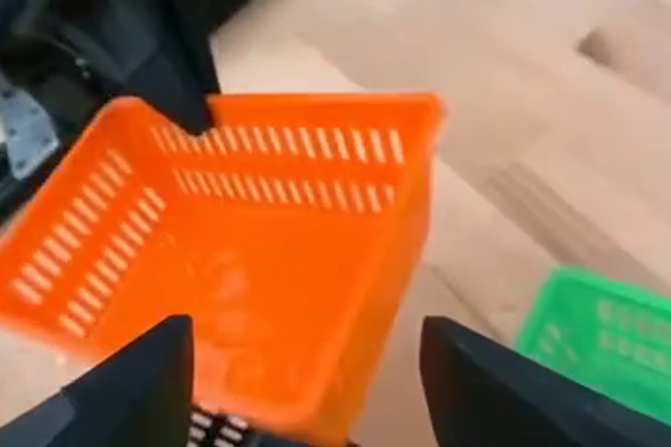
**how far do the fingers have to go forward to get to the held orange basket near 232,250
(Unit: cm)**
15.3 cm

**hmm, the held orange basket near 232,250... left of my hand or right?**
Left

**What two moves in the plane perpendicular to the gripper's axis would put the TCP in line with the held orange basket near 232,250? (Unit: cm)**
Left: 2.0 cm and down: 3.7 cm

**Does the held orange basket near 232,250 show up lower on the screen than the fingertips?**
No

